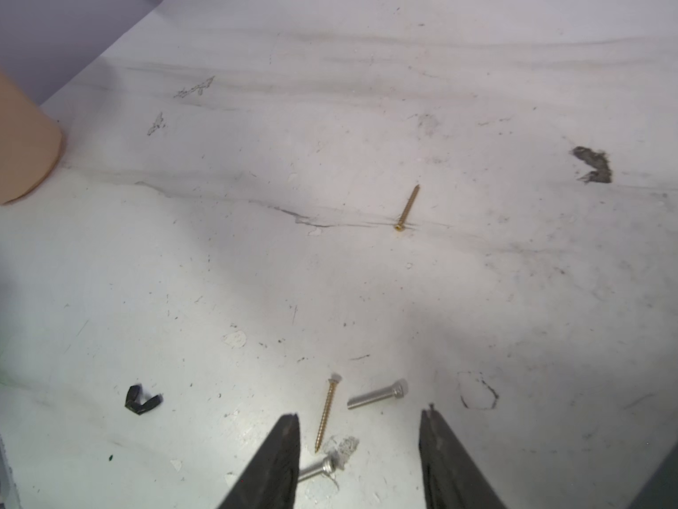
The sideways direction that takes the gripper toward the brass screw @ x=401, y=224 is right.
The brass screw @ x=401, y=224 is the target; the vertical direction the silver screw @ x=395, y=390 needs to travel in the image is up.
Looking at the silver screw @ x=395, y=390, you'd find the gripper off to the left in this shot.
